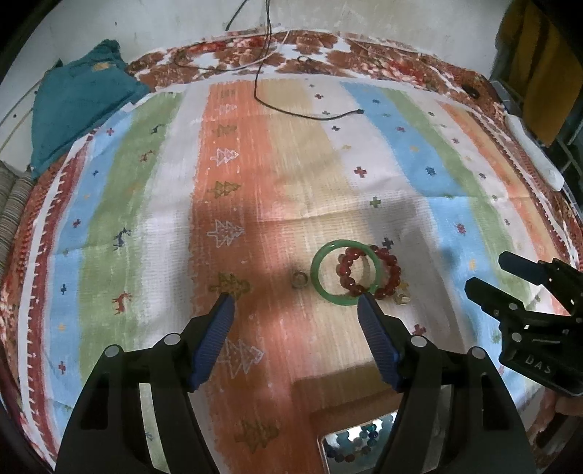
Q1. please estimate depth for the spot at (149, 388)
Reply in plain English.
A1. 15.2 cm.

Q2. is the spot at (196, 335) nearer to camera compared to the spot at (406, 68)
A2. Yes.

Q3. How far is the spot at (427, 357) from me, looking through this camera? Reply in plain English.
A3. It's about 6.2 cm away.

Q4. Which is the more faraway one, the spot at (438, 120) or the spot at (310, 190)? Reply in plain English.
A4. The spot at (438, 120).

Q5. What's the depth of the spot at (234, 268) in this frame? Reply in plain English.
A5. Maybe 22.4 cm.

